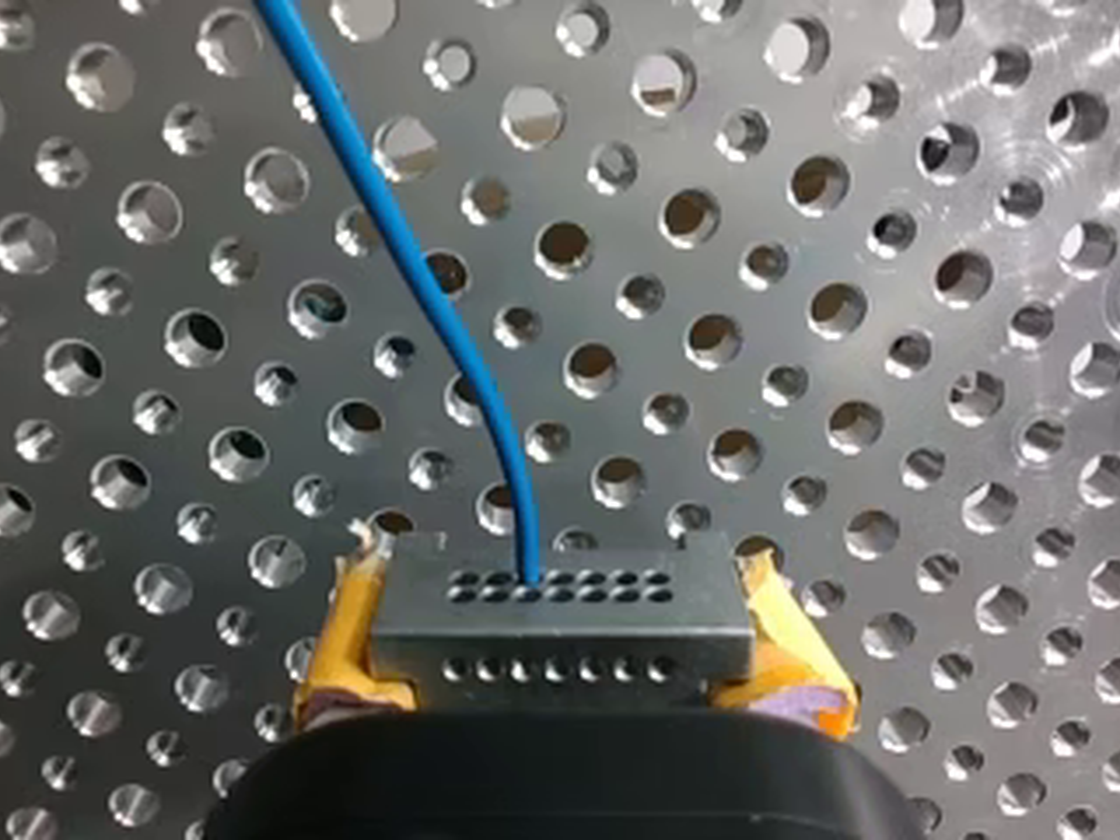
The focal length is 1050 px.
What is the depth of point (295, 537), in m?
0.179
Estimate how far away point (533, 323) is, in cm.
17.3
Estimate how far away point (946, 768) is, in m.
0.199
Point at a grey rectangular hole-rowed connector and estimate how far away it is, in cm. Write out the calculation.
Location: (617, 638)
Edge pixels: (375, 624), (750, 620)
Apparent size = sqrt((750 - 375)^2 + (624 - 620)^2) = 375 px
True size ≈ 3.9 cm
Depth = focal length * true size / apparent size = 1050 * 3.9 / 375 = 10.9 cm
